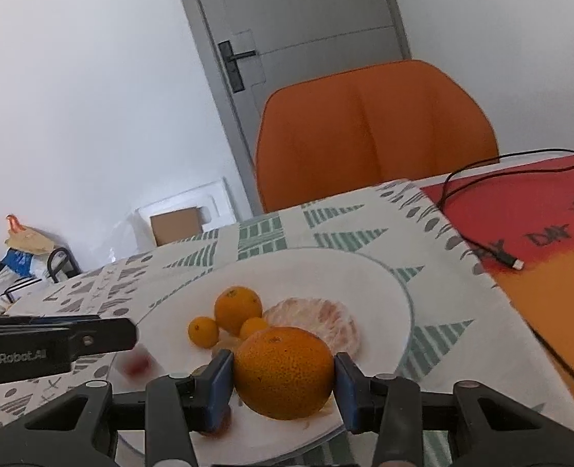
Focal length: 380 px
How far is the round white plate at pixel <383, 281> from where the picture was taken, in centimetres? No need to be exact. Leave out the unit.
25
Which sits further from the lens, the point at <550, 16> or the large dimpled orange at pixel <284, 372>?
point at <550, 16>
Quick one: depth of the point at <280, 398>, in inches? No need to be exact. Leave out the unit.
5
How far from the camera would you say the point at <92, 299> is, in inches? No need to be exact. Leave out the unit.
18
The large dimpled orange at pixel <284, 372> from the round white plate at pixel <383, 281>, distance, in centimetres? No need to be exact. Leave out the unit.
14
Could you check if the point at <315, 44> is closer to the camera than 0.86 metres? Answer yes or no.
No
